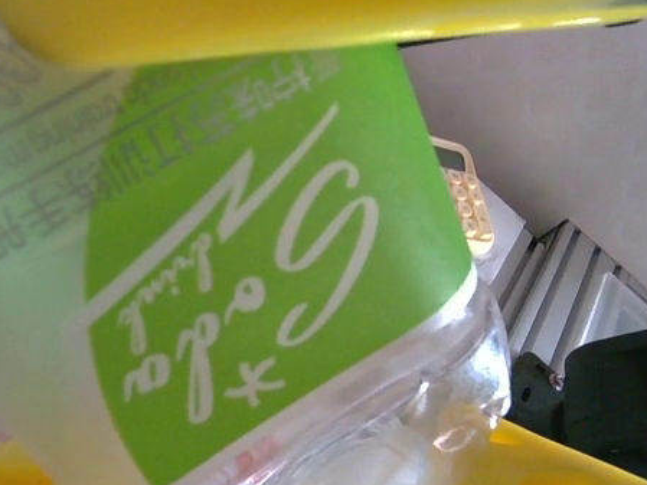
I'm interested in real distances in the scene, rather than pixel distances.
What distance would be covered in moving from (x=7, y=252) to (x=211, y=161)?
2.0cm

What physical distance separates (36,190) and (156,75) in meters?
0.015

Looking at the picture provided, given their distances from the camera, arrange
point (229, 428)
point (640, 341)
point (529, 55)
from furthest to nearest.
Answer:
1. point (529, 55)
2. point (640, 341)
3. point (229, 428)

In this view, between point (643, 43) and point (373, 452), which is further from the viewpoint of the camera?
point (643, 43)

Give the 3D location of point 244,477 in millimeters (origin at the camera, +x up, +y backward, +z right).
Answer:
(-25, -57, -8)

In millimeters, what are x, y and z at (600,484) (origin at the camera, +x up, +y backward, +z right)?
(-29, -69, 33)

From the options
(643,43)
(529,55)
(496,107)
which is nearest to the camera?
(643,43)

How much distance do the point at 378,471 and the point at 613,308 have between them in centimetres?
61.5

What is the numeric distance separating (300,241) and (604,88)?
59.8 cm

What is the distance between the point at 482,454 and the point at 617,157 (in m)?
0.600

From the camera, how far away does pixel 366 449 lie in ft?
0.201

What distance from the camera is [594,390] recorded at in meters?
0.338

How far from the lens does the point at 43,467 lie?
0.194 feet

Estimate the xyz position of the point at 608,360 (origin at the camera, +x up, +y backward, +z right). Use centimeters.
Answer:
(-7.0, -34.2, 16.8)

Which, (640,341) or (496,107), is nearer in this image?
(640,341)

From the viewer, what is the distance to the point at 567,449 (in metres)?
0.074

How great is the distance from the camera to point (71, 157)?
0.157 ft

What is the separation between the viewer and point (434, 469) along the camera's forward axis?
0.070 metres

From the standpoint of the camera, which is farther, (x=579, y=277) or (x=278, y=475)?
(x=579, y=277)

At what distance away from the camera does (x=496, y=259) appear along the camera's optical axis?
554 mm

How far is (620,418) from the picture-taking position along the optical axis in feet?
1.044

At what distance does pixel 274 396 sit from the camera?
0.182 feet
